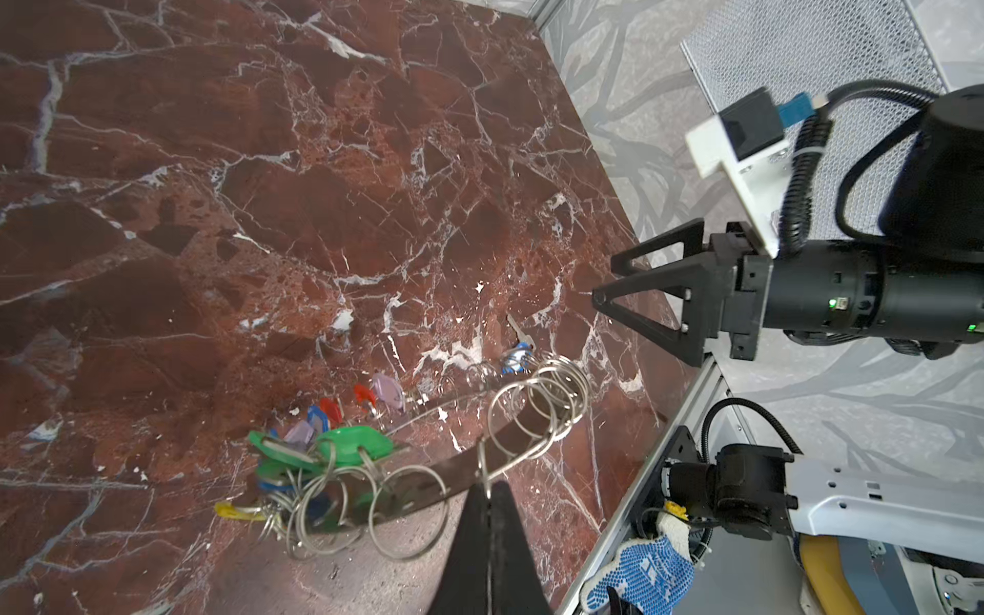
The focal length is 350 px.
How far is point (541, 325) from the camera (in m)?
0.45
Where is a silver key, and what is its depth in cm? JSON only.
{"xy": [524, 338], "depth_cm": 42.4}
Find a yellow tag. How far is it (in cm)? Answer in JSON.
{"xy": [227, 511], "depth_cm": 22.5}
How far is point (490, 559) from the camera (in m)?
0.07
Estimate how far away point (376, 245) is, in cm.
34.5
